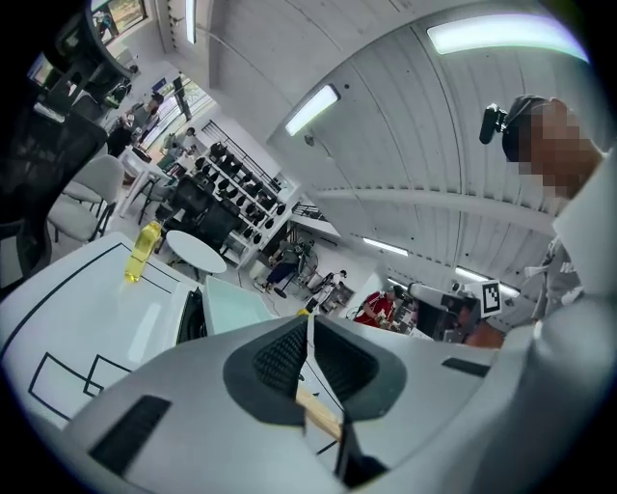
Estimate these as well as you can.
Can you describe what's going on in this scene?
A fisheye view, tilted at an angle, looks past a gripper into a busy white workspace with tables, chairs and shelves. A person wearing a head-mounted device is close by on the right, and other people are further back in the room.
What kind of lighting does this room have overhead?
Bright white strip lights
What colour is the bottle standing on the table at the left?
Yellow
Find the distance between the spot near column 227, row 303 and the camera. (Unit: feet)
1
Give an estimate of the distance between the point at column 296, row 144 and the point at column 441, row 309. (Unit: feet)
11
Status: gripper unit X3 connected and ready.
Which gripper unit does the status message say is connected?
X3
